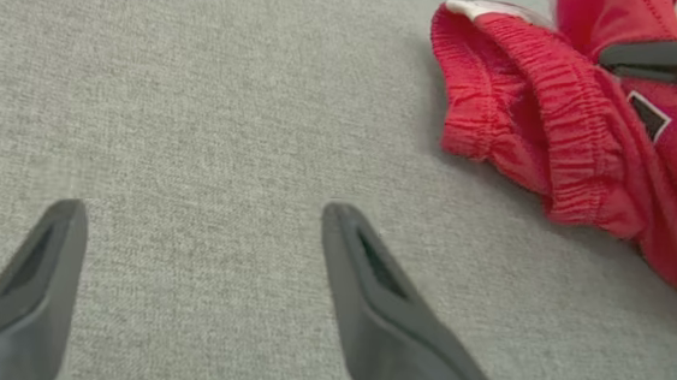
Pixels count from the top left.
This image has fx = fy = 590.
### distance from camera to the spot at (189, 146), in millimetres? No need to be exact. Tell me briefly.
190 millimeters from the camera.

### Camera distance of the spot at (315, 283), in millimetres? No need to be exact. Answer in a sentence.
It's 185 millimeters away.

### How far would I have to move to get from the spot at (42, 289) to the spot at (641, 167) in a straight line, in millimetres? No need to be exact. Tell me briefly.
Around 227 millimeters, point to point.

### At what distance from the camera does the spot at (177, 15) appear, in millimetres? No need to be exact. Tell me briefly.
231 millimeters.

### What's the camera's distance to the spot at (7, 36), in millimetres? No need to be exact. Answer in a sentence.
I'd say 178 millimeters.

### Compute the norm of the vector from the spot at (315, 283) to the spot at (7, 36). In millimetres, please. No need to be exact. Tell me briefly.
approx 131 millimeters

